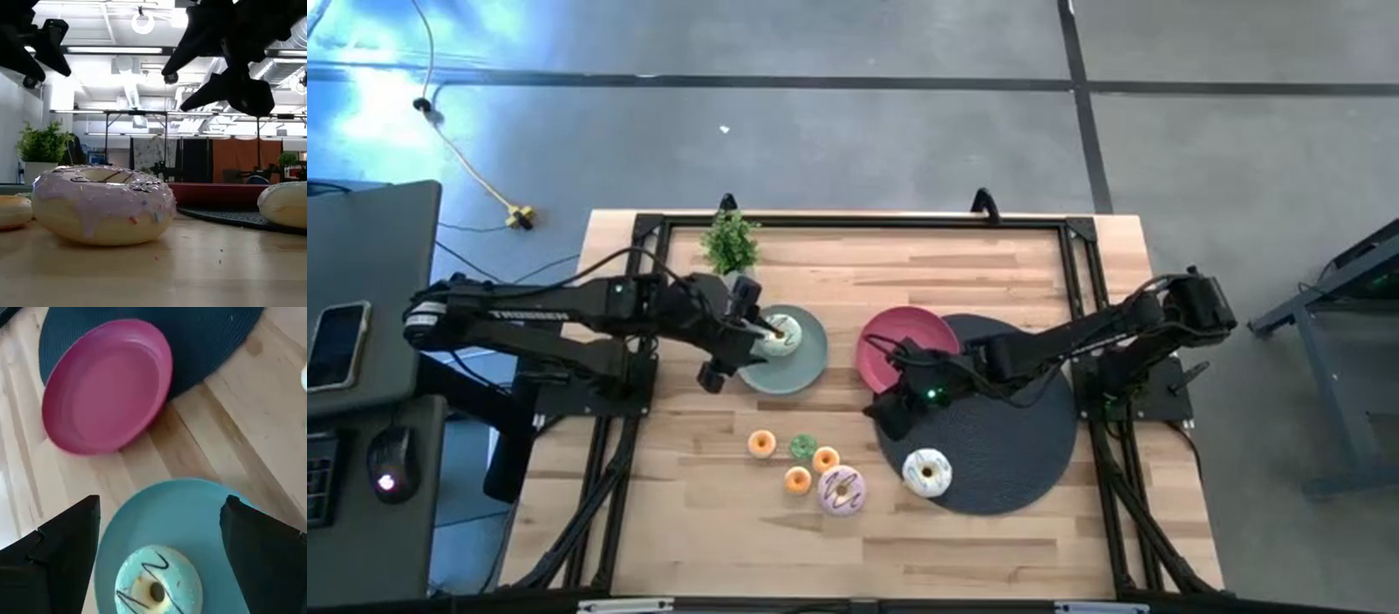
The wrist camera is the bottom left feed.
Prompt: Does the end effector need a leftward or rightward shift to align with the grey-green plate near (x=205, y=512)? Reply in plain English.
Response: It's right for the grey-green plate near (x=205, y=512).

Prompt: Which direction along the image's vertical axis must the gripper shift to point at the grey-green plate near (x=205, y=512)? Reply in plain English.
Response: Down in the wrist-cam view.

Prompt: Going by the picture from the wrist, should the gripper shift up or shift down to point at the pale green donut near (x=155, y=582)? Reply in plain English.
Response: Direction: down.

Prompt: remaining TCP advance to the grey-green plate near (x=205, y=512)? Reply in plain English.
Response: Still 14.4 centimeters.

Prompt: how far is the pale green donut near (x=155, y=582) in front of gripper along the direction its pointing
Reply in plain English.
Response: That'd be 10.3 centimeters.

